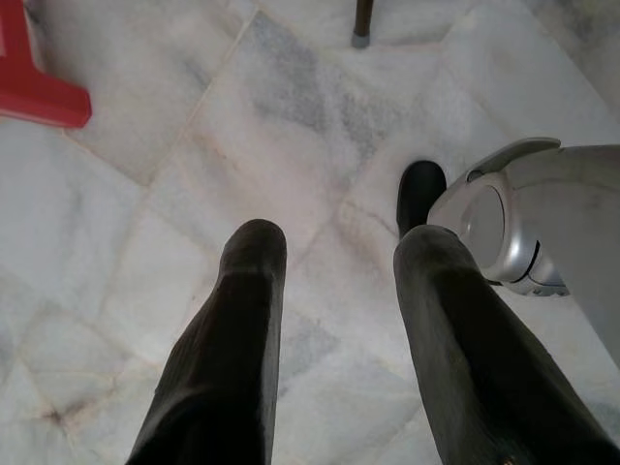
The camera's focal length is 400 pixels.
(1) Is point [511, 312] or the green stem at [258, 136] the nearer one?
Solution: no green stem in view
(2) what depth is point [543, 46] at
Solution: 540 mm
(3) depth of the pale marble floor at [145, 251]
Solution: 666 mm
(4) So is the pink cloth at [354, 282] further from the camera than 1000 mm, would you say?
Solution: not in this picture
